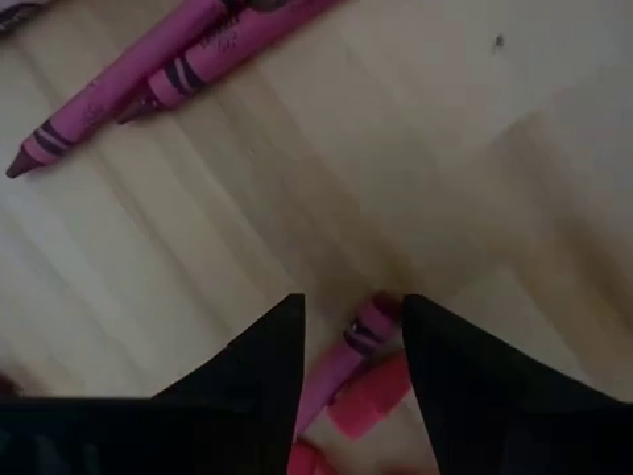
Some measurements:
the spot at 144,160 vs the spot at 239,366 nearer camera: the spot at 239,366
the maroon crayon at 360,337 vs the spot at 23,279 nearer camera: the maroon crayon at 360,337
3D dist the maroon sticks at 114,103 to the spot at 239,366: 3.1 in
